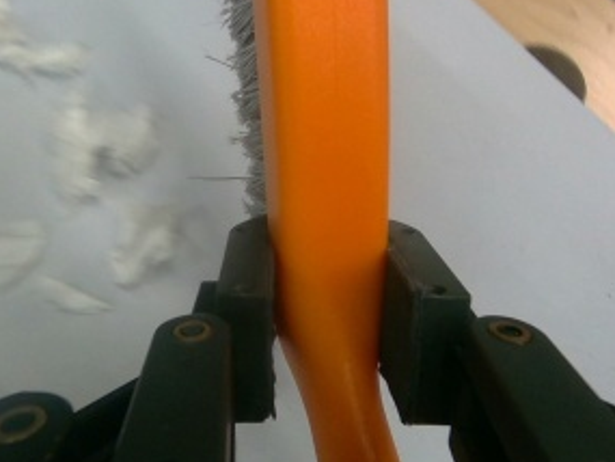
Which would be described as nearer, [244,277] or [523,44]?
[244,277]

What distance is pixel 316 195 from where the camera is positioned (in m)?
0.086

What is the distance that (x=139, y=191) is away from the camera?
0.674 ft

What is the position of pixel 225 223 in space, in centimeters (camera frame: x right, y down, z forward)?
(-3.7, -0.3, 20.8)

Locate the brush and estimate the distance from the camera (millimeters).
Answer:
(324,134), 84 millimeters

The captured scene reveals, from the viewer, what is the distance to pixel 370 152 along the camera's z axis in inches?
3.36

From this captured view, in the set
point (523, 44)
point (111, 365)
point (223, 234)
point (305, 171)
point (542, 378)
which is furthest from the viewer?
point (523, 44)

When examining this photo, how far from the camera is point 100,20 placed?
0.228 meters

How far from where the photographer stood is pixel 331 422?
0.310ft

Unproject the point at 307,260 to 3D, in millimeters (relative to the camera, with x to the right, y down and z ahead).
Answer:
(0, 5, 89)

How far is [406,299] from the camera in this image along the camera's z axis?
0.080 metres

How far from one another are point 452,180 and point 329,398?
0.163 metres

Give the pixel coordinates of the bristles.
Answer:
[238,91]

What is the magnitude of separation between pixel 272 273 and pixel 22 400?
0.043 meters

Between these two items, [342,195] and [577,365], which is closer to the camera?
[342,195]

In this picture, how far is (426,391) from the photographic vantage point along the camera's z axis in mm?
79

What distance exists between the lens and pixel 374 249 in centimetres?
9.0

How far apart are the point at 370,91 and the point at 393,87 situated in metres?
0.170

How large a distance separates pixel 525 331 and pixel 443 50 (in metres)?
0.215
